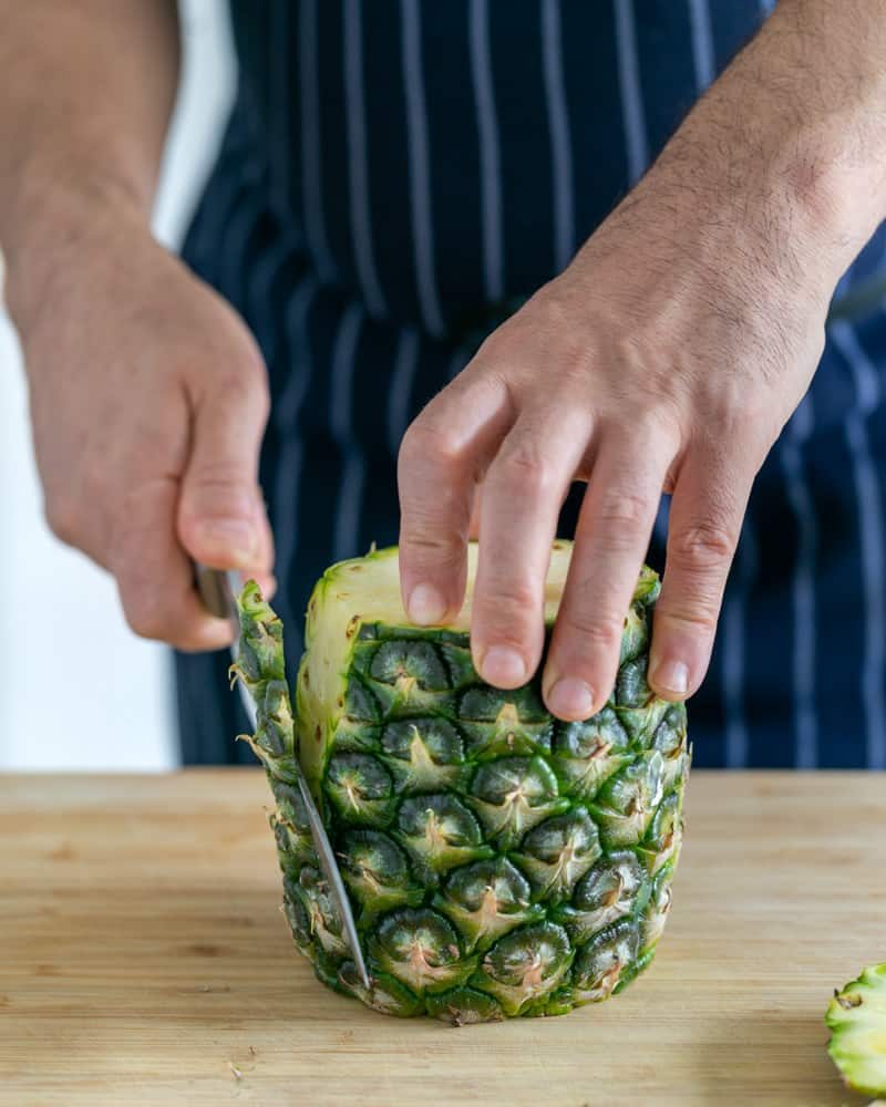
From this vantage point, how far off is the pineapple at (464, 807)? Reply in plain English.

Its depth is about 23.8 inches.

Say the depth of the knife at (227, 608). Reply in plain English.

28.8 inches.

